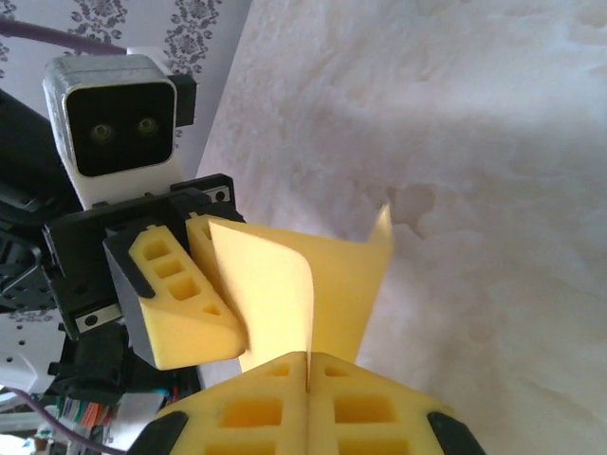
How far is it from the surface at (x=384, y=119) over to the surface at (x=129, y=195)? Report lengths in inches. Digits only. 6
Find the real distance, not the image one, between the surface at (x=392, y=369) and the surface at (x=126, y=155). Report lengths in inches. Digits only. 6
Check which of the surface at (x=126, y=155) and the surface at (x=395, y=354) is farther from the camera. surface at (x=395, y=354)
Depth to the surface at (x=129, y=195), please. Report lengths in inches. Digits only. 7
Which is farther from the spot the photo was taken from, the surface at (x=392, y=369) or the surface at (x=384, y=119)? surface at (x=384, y=119)
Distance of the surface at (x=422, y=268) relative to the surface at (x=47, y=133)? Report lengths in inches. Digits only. 9
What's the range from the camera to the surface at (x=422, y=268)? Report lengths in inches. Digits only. 8
